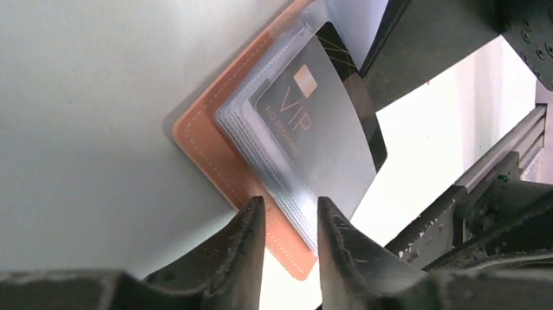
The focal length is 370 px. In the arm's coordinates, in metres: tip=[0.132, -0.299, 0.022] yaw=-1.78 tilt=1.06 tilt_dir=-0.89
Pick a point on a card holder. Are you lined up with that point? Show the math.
Card holder: at (204, 143)
Where the gripper would land if it went straight down: (279, 203)
Error right in the image ≈ -0.030 m
Error up in the image ≈ 0.027 m
Image right, in the arm's axes = (cos(yaw), sin(yaw)) = (cos(-1.78), sin(-1.78)) = (-0.208, -0.978)
Image up, in the arm's axes = (-sin(yaw), cos(yaw)) = (0.978, -0.208)
Move = error right · image right + error up · image up = -0.030 · (-0.208, -0.978) + 0.027 · (0.978, -0.208) = (0.033, 0.024) m
Target = tip + move = (0.132, -0.299) + (0.033, 0.024) = (0.165, -0.275) m
Distance to move = √(0.033² + 0.024²) = 0.041 m
Lined up (within 0.02 m)? 0.041 ≥ 0.02, so no
